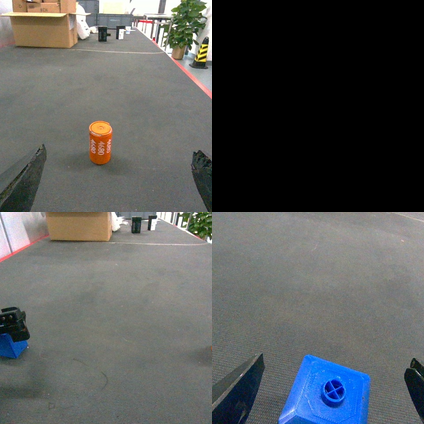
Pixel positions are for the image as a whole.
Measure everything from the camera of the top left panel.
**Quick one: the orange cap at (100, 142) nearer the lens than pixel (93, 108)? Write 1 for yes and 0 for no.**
1

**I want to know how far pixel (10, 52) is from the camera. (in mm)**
1255 mm or so.

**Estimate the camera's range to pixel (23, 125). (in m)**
The camera is 0.471 m from pixel (23, 125).

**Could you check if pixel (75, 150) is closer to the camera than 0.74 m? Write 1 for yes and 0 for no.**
1

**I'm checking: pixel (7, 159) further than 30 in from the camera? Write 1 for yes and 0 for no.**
0

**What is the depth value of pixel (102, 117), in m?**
It's about 0.531 m away.

